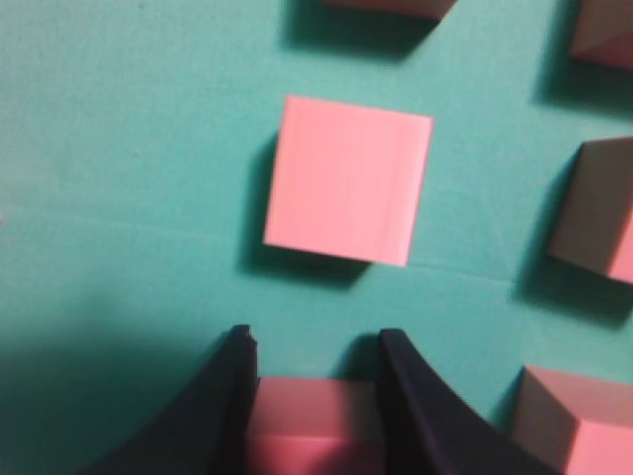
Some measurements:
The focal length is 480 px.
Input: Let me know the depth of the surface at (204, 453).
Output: 6.9 cm
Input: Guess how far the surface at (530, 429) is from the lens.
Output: 12.4 cm
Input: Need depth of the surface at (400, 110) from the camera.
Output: 12.5 cm
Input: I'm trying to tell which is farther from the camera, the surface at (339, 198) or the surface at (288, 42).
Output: The surface at (288, 42)
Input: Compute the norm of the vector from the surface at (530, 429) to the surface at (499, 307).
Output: 3.1 cm
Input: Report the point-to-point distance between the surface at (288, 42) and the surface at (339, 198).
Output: 4.9 cm
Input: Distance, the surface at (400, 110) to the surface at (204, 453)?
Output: 9.1 cm
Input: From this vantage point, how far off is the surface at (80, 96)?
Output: 12.7 cm
